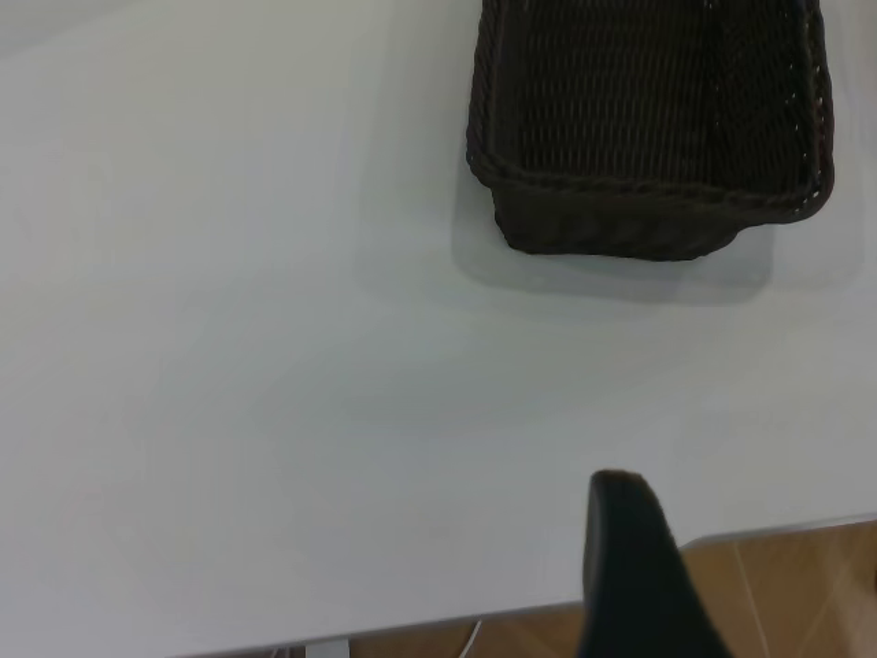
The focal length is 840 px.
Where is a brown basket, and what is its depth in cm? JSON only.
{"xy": [644, 129], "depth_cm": 57.1}
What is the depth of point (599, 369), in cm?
50.9
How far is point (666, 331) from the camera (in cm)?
51.9
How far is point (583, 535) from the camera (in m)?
0.466
